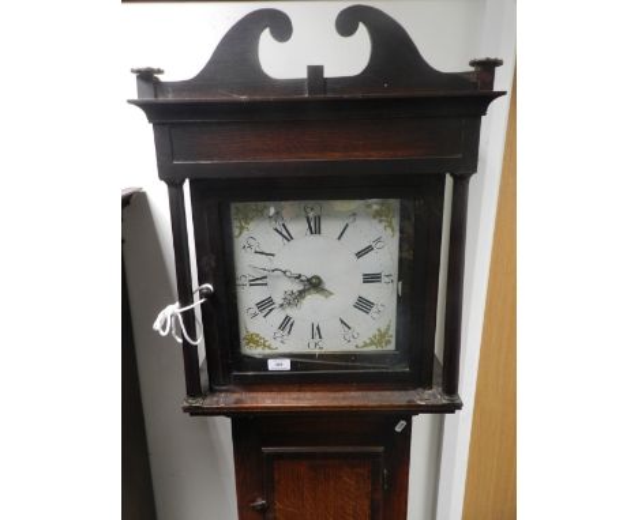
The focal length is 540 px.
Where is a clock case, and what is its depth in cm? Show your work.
Location: (318, 165)
Edge pixels: (322, 410), (338, 18)
Span in the image = sqrt((338 - 322)**2 + (410 - 18)**2) = 392 px
Real span ~ 64.0 cm
Depth = focal length * real span / span in the image = 540 * 64.0 / 392 = 88.2 cm
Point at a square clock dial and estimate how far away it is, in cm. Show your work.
Location: (316, 275)
Edge pixels: (236, 283), (398, 268)
Span in the image = sqrt((398 - 236)**2 + (283 - 268)**2) = 163 px
Real span ~ 29.0 cm
Depth = focal length * real span / span in the image = 540 * 29.0 / 163 = 96.1 cm
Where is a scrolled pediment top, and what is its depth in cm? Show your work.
Location: (372, 79)
Edge pixels: (132, 71), (500, 60)
Span in the image = sqrt((500 - 132)**2 + (71 - 60)**2) = 368 px
Real span ~ 58.3 cm
Depth = focal length * real span / span in the image = 540 * 58.3 / 368 = 85.5 cm
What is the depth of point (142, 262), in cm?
122.9
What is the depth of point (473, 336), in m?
1.24
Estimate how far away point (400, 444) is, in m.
1.06
